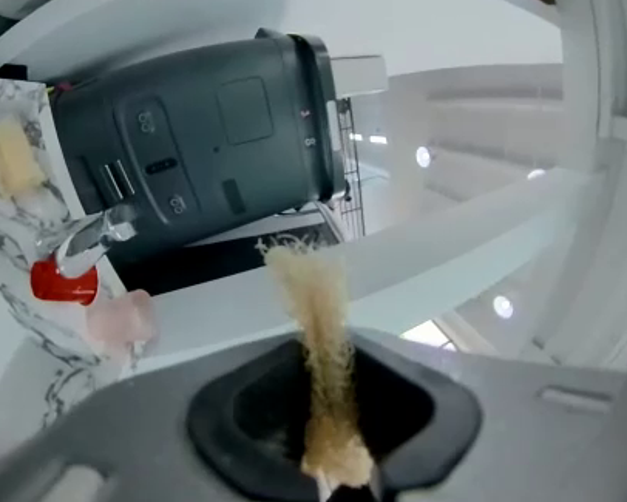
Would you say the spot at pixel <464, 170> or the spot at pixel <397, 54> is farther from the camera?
The spot at pixel <464, 170>

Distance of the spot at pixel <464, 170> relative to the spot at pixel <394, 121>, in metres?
2.20 m

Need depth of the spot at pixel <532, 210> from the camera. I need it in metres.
0.69 m

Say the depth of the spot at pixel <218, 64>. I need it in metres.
0.47 m

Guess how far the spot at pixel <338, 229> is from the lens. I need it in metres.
1.11 m

